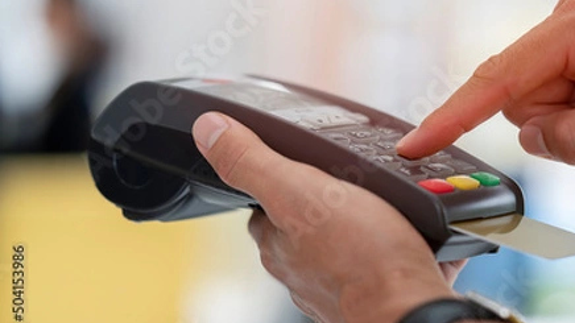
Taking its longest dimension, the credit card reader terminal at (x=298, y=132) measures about two hundred seven millimetres.
